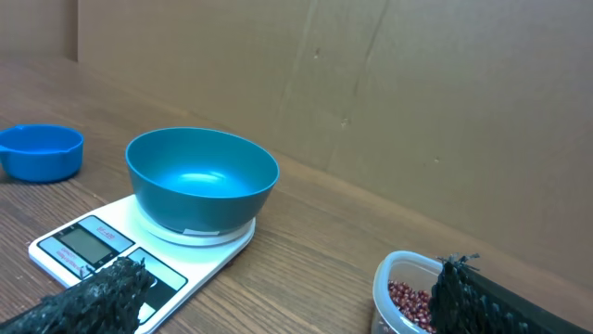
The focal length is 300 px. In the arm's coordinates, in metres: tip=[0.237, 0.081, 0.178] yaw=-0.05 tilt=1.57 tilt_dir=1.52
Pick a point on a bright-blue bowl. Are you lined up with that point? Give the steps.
Bright-blue bowl: at (205, 174)
Spot straight below the gripper: below the picture
Offset right in the picture ≈ -0.088 m
Offset up in the picture ≈ 0.298 m
Picture right, in the arm's axes = (cos(yaw), sin(yaw)) = (cos(-0.05), sin(-0.05)) = (0.999, -0.050)
Picture up, in the arm's axes = (-sin(yaw), cos(yaw)) = (0.050, 0.999)
Move = offset right × picture right + offset up × picture up = -0.088 × (0.999, -0.050) + 0.298 × (0.050, 0.999) = (-0.073, 0.302) m
New position = tip + move = (0.237, 0.081) + (-0.073, 0.302) = (0.164, 0.383) m
Length of the move = √((-0.073)² + 0.302²) = 0.311 m
Lined up (within 0.02 m)? 0.311 ≥ 0.02, so no
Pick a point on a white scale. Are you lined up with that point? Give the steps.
White scale: at (114, 232)
Spot straight below the gripper: below the picture
Offset right in the picture ≈ -0.147 m
Offset up in the picture ≈ 0.182 m
Picture right, in the arm's axes = (cos(yaw), sin(yaw)) = (cos(-0.05), sin(-0.05)) = (0.999, -0.050)
Picture up, in the arm's axes = (-sin(yaw), cos(yaw)) = (0.050, 0.999)
Move = offset right × picture right + offset up × picture up = -0.147 × (0.999, -0.050) + 0.182 × (0.050, 0.999) = (-0.138, 0.189) m
New position = tip + move = (0.237, 0.081) + (-0.138, 0.189) = (0.099, 0.270) m
Length of the move = √((-0.138)² + 0.189²) = 0.234 m
Lined up (within 0.02 m)? 0.234 ≥ 0.02, so no
